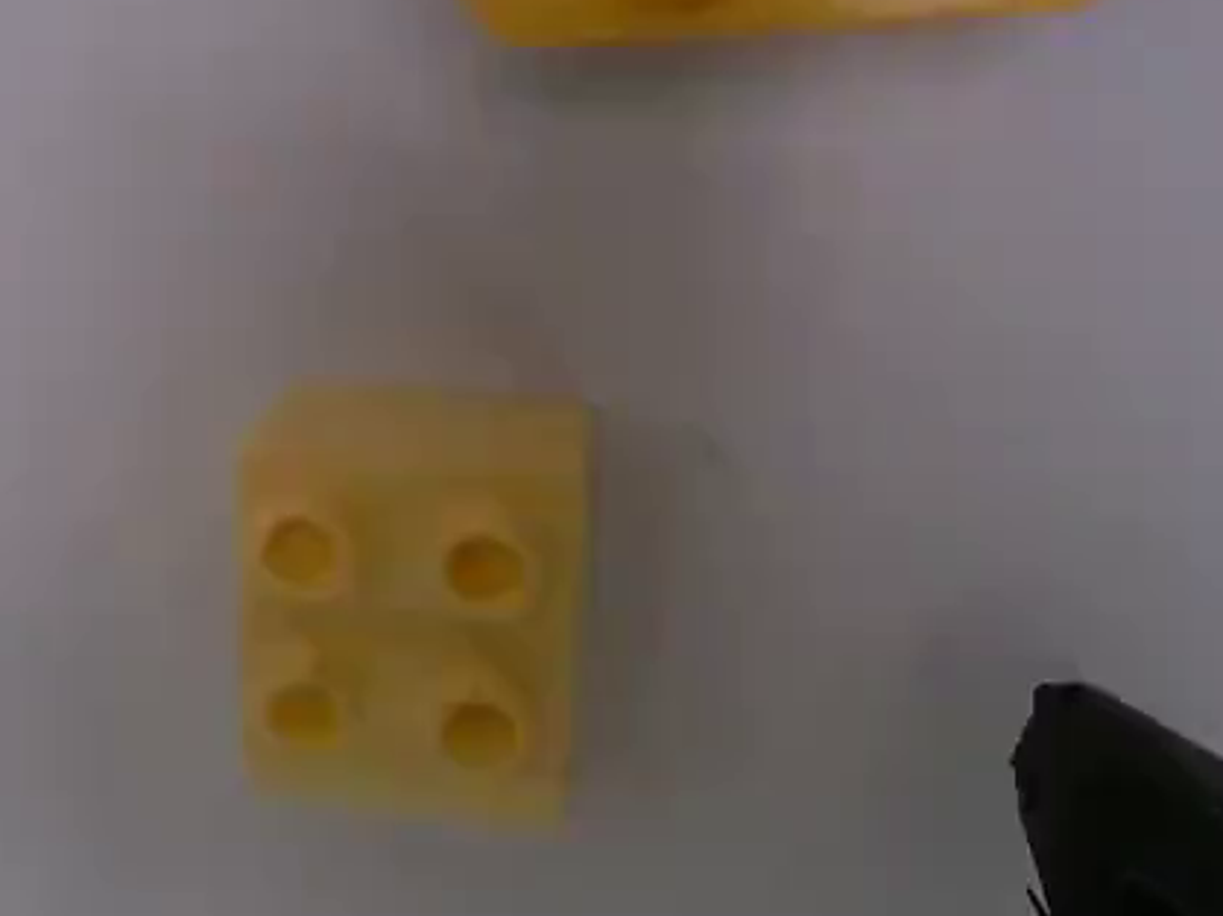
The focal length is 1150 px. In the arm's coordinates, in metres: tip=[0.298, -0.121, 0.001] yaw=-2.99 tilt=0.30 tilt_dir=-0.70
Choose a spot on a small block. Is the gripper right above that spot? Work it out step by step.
Small block: pixel (390, 636)
Going straight down, the gripper lands at: (491, 698)
Error right in the picture ≈ -0.009 m
Error up in the picture ≈ 0.004 m
Picture right, in the arm's axes = (cos(yaw), sin(yaw)) = (cos(-2.99), sin(-2.99)) = (-0.989, -0.151)
Picture up, in the arm's axes = (-sin(yaw), cos(yaw)) = (0.151, -0.989)
Move = error right * picture right + error up * picture up = -0.009 * (-0.989, -0.151) + 0.004 * (0.151, -0.989) = (0.010, -0.003) m
Goal = tip + move = (0.298, -0.121) + (0.010, -0.003) = (0.308, -0.124) m
Length of the move = sqrt(0.010^2 + (-0.003)^2) = 0.010 m
Lined up (within 0.02 m)? 0.010 < 0.02, so yes
